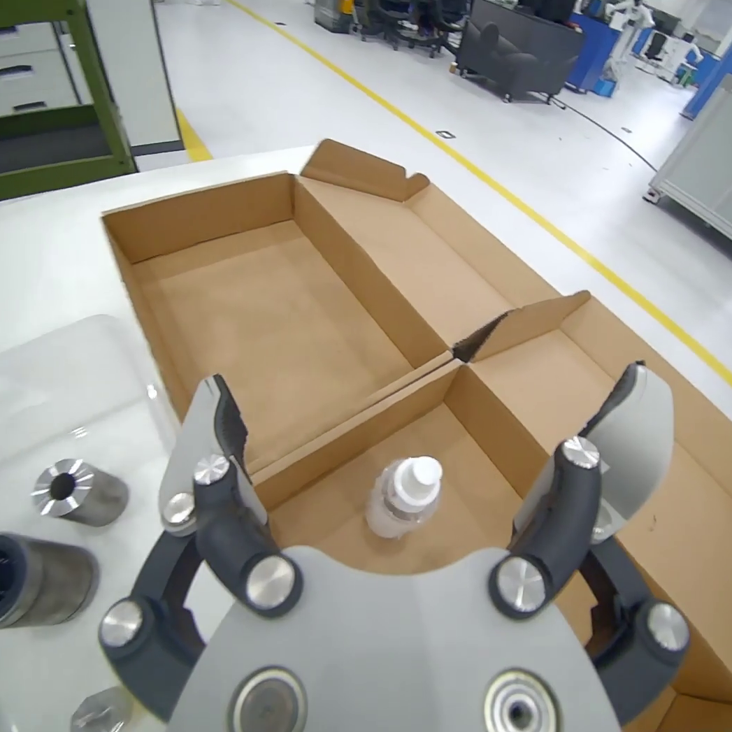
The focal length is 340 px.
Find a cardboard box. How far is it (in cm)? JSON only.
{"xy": [675, 528], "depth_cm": 26.3}
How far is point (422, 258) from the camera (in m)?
0.416
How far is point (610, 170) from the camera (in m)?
2.314
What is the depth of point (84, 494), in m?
0.206
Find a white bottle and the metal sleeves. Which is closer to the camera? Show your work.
White bottle: at (402, 498), depth ≈ 18.1 cm
Metal sleeves: at (80, 491), depth ≈ 20.7 cm
Depths: 18.1 < 20.7
Closer to the camera: white bottle
